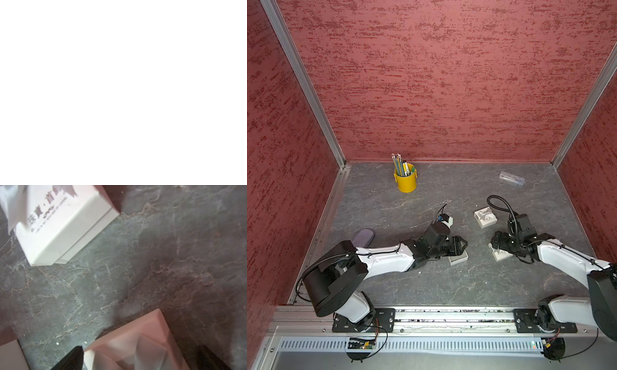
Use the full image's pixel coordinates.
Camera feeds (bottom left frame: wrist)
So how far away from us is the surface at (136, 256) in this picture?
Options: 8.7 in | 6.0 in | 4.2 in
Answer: 4.2 in
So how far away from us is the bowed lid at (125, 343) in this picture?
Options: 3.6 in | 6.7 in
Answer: 3.6 in
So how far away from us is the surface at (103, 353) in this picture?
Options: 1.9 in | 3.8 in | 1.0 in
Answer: 3.8 in
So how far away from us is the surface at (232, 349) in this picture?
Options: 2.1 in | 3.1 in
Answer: 3.1 in
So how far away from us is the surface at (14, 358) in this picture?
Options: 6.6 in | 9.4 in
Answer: 6.6 in
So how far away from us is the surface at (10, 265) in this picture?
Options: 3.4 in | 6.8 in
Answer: 6.8 in
